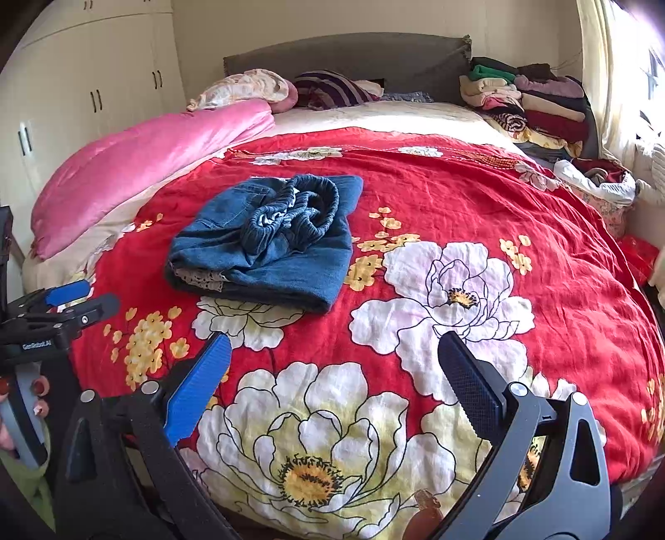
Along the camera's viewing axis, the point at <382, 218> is 30.1 centimetres out.
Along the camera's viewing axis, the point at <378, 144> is 56.5 centimetres out.
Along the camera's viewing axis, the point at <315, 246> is 24.9 centimetres out.
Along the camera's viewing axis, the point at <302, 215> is 23.7 centimetres out.
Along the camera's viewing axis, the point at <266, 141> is 67.3 centimetres out.
